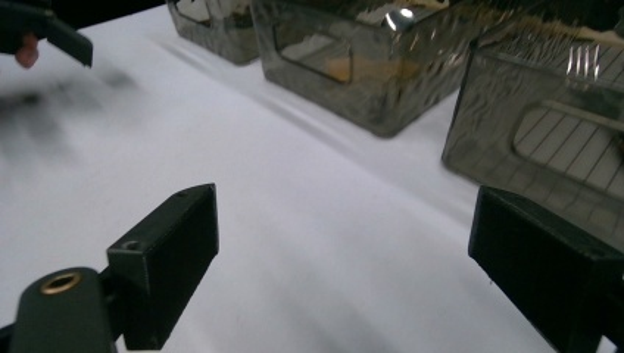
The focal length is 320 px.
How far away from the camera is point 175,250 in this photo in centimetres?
7.2

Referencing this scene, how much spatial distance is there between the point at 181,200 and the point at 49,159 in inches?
9.30

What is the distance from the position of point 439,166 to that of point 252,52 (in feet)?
0.742

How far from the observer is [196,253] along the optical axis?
82mm

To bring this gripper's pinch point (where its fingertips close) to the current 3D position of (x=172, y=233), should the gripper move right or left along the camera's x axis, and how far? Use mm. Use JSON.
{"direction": "left", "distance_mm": 39}

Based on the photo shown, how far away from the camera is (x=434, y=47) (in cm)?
20.5

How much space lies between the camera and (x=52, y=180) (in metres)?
0.228

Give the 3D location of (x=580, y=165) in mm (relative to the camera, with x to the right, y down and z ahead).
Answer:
(126, -5, 149)

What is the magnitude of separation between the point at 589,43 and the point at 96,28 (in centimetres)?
60.2

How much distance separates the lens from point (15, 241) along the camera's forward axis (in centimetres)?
19.1

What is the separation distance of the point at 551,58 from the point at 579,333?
0.300 m

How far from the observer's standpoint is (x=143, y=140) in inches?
9.96

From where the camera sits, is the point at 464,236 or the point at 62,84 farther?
the point at 62,84

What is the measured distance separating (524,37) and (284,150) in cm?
17.4

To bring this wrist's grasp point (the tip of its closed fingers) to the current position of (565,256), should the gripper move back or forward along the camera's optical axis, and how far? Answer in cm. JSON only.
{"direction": "back", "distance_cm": 4.7}

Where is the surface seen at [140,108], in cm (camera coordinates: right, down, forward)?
(-15.5, -6.2, 28.9)

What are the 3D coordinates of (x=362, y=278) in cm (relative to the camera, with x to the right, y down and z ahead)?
(2.5, 5.0, 15.6)

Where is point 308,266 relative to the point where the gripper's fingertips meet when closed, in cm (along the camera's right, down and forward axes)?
(-1.0, 4.0, 5.0)

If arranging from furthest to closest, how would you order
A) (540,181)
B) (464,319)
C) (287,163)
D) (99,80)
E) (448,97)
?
(99,80), (448,97), (287,163), (540,181), (464,319)

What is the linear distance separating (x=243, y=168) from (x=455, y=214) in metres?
0.136

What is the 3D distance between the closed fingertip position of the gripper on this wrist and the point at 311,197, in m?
0.083

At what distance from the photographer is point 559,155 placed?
0.151 metres

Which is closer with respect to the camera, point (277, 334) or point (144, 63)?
point (277, 334)

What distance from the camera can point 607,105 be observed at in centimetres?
12.2

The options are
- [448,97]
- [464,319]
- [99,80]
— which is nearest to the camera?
[464,319]

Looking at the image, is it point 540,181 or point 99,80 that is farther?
point 99,80

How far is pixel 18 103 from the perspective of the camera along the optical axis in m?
0.316
